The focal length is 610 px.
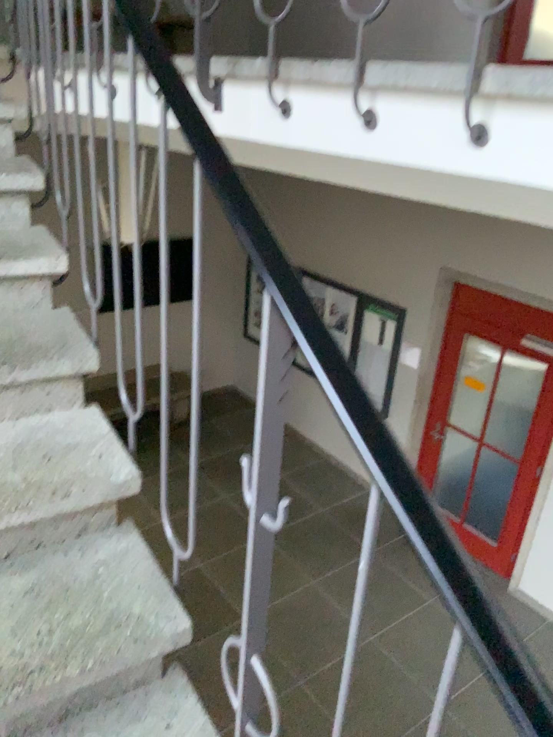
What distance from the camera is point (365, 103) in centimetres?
141

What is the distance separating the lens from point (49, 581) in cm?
125

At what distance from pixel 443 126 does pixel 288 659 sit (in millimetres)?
3884

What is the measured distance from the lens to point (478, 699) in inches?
152

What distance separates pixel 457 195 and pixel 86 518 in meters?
1.14

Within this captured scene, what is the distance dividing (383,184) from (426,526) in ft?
3.77

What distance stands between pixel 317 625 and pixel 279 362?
14.1 ft

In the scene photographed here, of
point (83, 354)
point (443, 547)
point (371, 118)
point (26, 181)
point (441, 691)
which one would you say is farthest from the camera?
point (26, 181)

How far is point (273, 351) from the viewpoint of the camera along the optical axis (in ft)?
2.63

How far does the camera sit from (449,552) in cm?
62

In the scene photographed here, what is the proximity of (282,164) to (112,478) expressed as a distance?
1002mm

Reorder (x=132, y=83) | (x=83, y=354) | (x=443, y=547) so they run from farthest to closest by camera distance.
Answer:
1. (x=132, y=83)
2. (x=83, y=354)
3. (x=443, y=547)

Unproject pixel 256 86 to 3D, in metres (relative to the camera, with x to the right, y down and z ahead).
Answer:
(-0.05, -0.74, 1.65)

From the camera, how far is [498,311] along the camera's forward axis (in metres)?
4.82

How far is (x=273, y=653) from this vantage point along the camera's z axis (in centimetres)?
429

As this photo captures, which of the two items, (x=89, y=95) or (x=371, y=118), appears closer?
(x=371, y=118)

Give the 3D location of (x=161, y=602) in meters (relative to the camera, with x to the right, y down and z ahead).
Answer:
(-0.23, 0.48, 1.23)

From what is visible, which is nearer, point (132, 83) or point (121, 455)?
point (121, 455)

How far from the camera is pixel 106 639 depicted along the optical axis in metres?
1.14

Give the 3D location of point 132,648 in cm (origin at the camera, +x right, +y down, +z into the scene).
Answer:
(-27, 54, 115)

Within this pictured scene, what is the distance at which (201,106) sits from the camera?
1803 mm

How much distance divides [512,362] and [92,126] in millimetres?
4037

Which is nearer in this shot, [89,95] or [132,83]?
[89,95]
